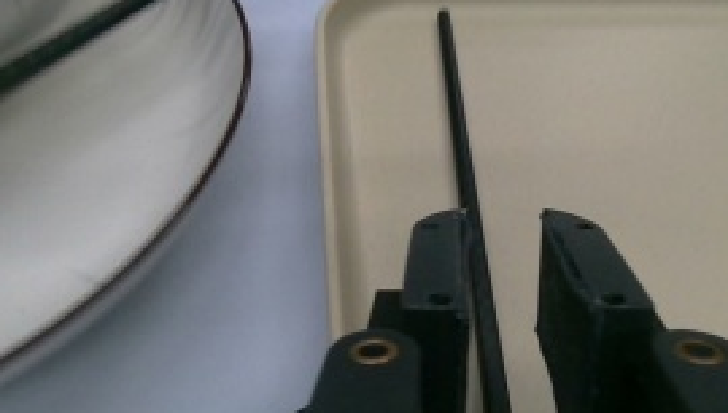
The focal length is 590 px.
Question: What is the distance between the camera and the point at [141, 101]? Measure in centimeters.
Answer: 17.5 cm or so.

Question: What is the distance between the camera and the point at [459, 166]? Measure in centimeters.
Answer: 16.5 cm or so.

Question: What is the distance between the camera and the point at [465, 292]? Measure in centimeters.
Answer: 7.8 cm or so.

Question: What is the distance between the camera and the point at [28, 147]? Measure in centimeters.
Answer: 16.6 cm or so.

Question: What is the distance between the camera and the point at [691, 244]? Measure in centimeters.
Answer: 14.9 cm or so.

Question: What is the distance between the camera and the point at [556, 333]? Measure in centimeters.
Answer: 8.1 cm or so.

